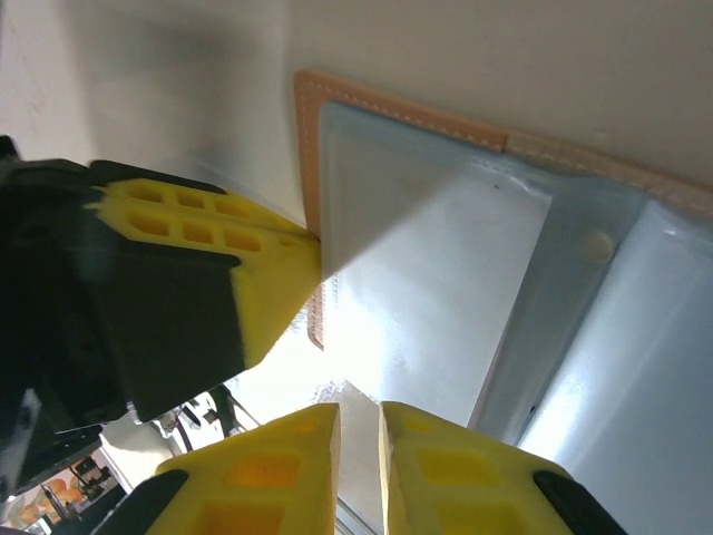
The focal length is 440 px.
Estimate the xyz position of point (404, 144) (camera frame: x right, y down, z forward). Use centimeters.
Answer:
(1.2, -2.8, 10.0)

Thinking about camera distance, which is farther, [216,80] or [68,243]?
[216,80]

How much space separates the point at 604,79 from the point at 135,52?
173 mm

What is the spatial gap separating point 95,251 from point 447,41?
0.280ft

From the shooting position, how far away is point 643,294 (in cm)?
7.6

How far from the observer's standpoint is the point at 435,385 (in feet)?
0.427

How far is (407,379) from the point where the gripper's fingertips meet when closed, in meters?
0.048

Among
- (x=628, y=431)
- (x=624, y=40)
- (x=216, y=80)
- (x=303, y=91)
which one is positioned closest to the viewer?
(x=624, y=40)

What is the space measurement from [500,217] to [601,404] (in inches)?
1.73

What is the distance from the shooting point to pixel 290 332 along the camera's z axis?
0.194m

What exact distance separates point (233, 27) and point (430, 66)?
0.224ft

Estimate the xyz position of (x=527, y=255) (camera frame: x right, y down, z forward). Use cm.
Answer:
(3.6, -0.2, 9.0)

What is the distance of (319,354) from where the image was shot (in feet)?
0.605

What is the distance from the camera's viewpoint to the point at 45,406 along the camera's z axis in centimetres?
11.3

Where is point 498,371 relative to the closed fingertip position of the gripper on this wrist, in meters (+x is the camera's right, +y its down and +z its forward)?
(0.035, -0.007, 0.016)

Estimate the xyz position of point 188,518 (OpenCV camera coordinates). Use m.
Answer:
(-0.021, 0.031, 0.054)

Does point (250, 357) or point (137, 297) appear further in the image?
point (250, 357)

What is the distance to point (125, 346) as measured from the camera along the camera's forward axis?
10.7cm

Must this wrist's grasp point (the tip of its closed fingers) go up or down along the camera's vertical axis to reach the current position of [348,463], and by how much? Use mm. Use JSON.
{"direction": "down", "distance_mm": 63}

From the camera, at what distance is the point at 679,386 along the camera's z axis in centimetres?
7.7

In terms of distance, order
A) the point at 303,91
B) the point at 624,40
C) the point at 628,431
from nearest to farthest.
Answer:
the point at 624,40, the point at 628,431, the point at 303,91

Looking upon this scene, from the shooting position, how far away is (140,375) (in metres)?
0.113

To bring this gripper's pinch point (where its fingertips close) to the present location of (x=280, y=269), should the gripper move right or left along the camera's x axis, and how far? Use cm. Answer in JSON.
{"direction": "left", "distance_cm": 2.2}

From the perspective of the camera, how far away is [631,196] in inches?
2.91

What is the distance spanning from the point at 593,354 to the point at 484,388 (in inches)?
1.37

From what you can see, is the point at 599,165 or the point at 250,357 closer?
the point at 599,165
